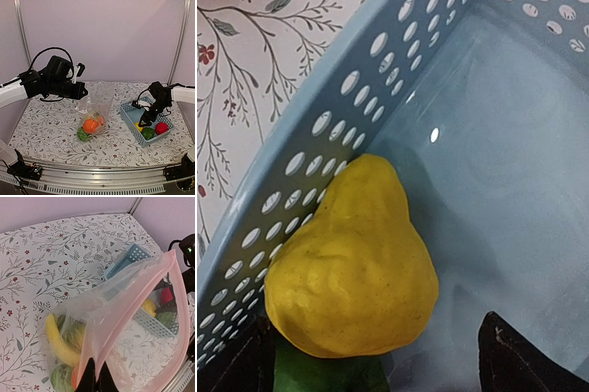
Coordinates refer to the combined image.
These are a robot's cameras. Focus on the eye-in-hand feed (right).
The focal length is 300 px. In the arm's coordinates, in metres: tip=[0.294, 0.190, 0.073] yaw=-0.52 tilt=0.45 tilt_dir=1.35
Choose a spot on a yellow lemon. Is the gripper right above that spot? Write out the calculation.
Yellow lemon: pixel (351, 268)
Where the gripper would land: (376, 328)
Error right in the picture ≈ -0.008 m
Error up in the picture ≈ 0.022 m
Picture right, in the arm's axes = (cos(yaw), sin(yaw)) = (cos(-0.52), sin(-0.52)) = (0.868, -0.497)
Picture up, in the arm's axes = (-sin(yaw), cos(yaw)) = (0.497, 0.868)
Move = error right * picture right + error up * picture up = -0.008 * (0.868, -0.497) + 0.022 * (0.497, 0.868) = (0.004, 0.023) m
Target = tip + move = (0.294, 0.190) + (0.004, 0.023) = (0.298, 0.213) m
Length of the move = sqrt(0.004^2 + 0.023^2) = 0.023 m
Lined up (within 0.02 m)? 0.023 >= 0.02, so no
